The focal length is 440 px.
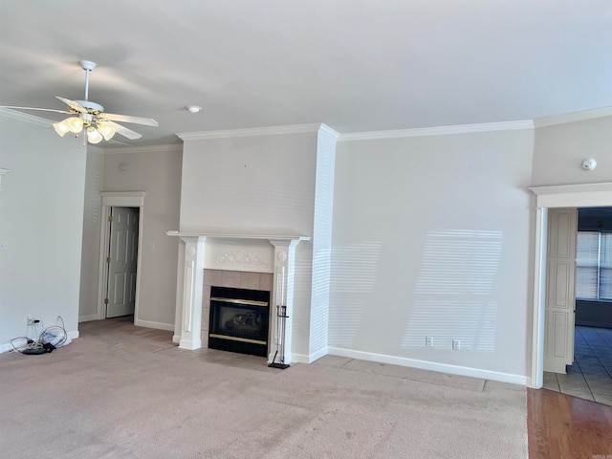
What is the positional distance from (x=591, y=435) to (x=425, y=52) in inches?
128

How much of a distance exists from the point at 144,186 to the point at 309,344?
374 centimetres

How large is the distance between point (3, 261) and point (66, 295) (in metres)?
0.97

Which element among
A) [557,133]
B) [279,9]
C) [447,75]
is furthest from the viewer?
[557,133]

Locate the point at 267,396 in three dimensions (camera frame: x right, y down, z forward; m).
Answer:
(-0.36, 1.54, 4.01)

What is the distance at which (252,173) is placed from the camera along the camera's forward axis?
5.55 meters

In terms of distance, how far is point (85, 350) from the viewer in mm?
5363

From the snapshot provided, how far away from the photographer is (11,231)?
5.14m

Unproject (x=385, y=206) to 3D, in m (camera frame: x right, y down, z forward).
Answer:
(0.97, -0.28, 5.28)

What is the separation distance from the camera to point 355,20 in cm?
271

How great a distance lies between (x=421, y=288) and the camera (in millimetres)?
5070

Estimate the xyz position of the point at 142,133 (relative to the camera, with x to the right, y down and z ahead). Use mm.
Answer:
(-2241, -1313, 5953)

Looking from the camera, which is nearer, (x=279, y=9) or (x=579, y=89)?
(x=279, y=9)

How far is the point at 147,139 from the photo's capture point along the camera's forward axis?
6301 millimetres

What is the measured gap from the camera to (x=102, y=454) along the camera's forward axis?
285 centimetres

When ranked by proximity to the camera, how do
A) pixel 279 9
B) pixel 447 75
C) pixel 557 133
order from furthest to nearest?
pixel 557 133, pixel 447 75, pixel 279 9

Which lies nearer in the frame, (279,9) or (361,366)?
(279,9)

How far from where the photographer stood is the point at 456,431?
3.38 meters

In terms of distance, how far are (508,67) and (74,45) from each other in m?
3.25

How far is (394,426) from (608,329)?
7.73 meters

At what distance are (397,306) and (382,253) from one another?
64 centimetres

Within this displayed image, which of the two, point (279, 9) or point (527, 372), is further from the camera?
point (527, 372)

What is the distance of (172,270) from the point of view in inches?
261
